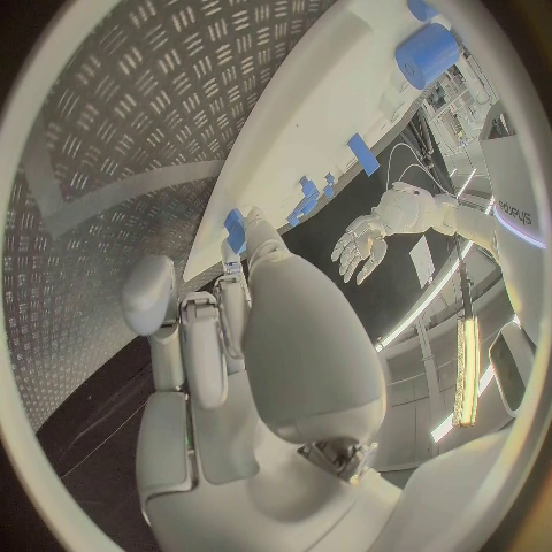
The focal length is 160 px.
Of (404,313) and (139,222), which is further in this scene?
(404,313)

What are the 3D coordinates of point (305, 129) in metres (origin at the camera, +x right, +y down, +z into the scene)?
(0.019, -0.066, 0.071)

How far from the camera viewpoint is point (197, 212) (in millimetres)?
98

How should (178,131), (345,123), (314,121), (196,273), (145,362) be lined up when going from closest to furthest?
1. (178,131)
2. (314,121)
3. (345,123)
4. (196,273)
5. (145,362)

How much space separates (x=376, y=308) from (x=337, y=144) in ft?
4.07

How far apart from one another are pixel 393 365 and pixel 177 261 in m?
3.18

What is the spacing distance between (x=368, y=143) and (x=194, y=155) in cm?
30.4

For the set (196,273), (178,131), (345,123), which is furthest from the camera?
(196,273)

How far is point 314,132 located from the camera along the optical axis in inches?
3.11

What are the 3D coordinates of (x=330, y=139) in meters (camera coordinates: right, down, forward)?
(0.047, -0.087, 0.101)

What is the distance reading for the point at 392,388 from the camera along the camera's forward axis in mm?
1971

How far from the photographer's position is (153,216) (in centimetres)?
6.9

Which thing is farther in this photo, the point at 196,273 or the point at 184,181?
the point at 196,273

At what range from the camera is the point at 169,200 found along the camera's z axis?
0.07 m

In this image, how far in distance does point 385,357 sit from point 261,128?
3071mm

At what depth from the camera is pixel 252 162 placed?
0.08 m

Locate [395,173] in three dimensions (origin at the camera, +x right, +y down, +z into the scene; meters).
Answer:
(0.686, -0.455, 0.625)

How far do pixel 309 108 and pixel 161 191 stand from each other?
3.17 inches

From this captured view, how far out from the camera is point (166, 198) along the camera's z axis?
0.07 m

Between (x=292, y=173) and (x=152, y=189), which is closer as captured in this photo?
(x=152, y=189)

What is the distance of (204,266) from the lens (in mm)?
182

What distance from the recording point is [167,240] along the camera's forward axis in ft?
0.31

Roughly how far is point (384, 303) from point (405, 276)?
255 mm
